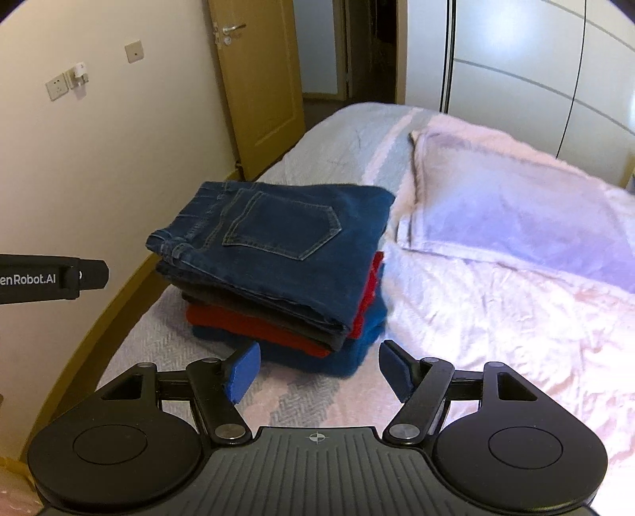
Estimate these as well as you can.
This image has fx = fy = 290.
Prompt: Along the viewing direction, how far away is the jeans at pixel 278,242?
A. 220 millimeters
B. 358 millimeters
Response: B

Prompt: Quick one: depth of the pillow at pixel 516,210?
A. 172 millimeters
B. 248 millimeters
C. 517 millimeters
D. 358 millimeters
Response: C

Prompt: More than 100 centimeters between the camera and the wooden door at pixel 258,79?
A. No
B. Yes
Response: B

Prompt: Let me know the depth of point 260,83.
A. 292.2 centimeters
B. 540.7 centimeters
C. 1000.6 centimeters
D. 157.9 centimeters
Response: D

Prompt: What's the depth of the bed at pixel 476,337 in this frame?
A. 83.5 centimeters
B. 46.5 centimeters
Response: B

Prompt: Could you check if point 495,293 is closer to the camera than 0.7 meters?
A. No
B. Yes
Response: B

